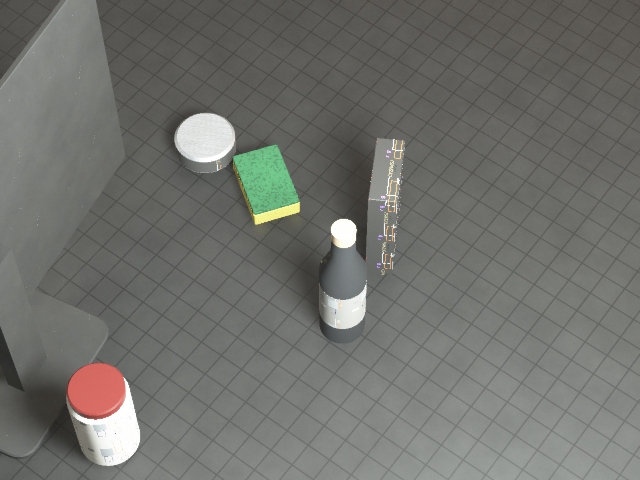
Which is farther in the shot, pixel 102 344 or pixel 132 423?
pixel 102 344

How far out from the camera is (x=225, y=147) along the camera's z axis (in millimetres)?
2157

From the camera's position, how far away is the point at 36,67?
172.6 cm

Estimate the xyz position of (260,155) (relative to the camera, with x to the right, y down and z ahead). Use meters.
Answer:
(-0.082, -0.117, 2.155)

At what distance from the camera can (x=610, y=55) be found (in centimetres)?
228.5

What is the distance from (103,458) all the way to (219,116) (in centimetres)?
53.3

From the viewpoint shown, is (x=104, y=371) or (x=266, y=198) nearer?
(x=104, y=371)

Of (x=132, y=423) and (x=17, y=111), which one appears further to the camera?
(x=132, y=423)

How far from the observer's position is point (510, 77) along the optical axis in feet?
7.43

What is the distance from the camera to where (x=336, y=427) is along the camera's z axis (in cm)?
196.9

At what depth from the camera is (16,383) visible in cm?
197.3

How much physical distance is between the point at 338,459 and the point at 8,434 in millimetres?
416

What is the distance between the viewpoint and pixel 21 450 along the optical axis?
1942mm

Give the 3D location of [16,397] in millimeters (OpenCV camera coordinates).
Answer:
(-387, 201, 1981)

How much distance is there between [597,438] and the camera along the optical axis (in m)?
1.96

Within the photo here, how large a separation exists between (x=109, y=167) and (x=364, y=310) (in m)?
0.38

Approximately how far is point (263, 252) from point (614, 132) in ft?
1.75

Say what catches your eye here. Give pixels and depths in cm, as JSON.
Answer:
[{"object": "sponge", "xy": [266, 184], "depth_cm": 212.9}, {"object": "jar", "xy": [103, 414], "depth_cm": 182.2}]
